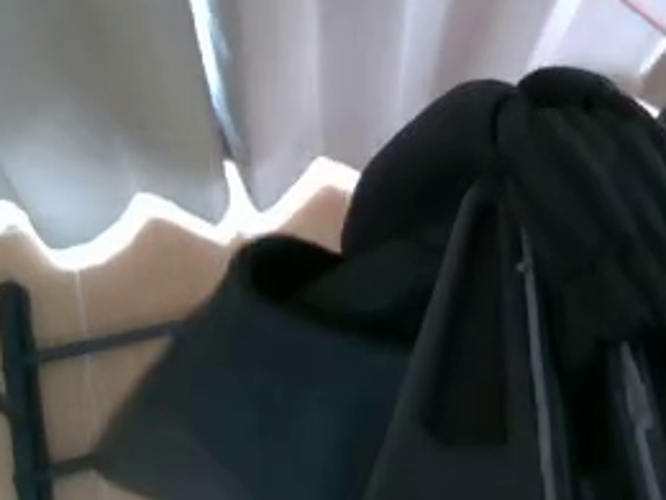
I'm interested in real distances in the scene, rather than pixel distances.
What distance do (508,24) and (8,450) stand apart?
2.955 ft

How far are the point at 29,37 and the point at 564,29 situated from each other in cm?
62.4

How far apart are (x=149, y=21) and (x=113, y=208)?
48.7 centimetres

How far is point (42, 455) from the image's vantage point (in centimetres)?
125.1

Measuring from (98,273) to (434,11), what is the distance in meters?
0.671

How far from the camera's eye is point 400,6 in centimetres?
93.5

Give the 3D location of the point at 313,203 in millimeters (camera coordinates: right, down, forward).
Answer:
(-24, -77, 1408)

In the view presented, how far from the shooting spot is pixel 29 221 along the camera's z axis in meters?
1.232

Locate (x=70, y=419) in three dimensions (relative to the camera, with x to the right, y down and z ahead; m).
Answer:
(-0.360, 0.238, 1.282)

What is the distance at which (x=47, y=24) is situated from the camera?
0.916m

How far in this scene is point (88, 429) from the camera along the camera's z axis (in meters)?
1.274

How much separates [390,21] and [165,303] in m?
0.598

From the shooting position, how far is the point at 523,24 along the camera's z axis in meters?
1.045

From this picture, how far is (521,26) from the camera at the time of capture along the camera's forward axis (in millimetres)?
1052

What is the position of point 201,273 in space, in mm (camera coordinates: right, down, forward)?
(-195, 34, 1366)

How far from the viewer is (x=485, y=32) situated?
1094 millimetres

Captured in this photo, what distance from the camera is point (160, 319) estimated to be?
4.379 ft

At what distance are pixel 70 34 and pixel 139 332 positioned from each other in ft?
1.677
